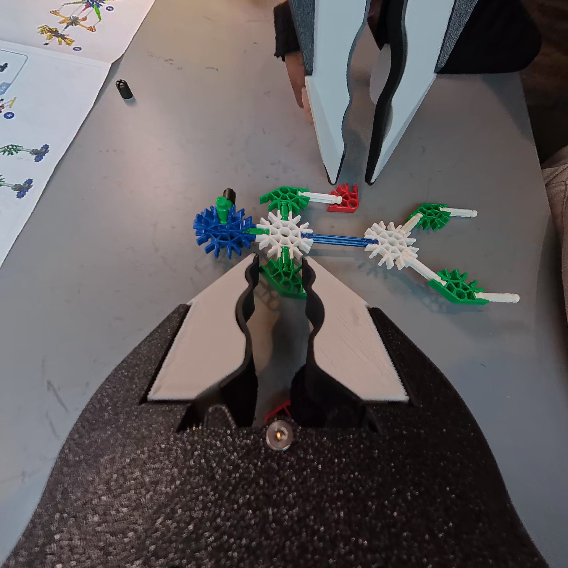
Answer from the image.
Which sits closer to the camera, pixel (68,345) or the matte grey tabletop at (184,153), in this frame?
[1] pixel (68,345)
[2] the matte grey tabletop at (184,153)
[1]
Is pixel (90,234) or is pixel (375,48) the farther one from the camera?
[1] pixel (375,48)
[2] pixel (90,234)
[1]
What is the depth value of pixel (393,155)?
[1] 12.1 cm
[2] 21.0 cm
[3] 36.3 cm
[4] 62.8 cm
[2]
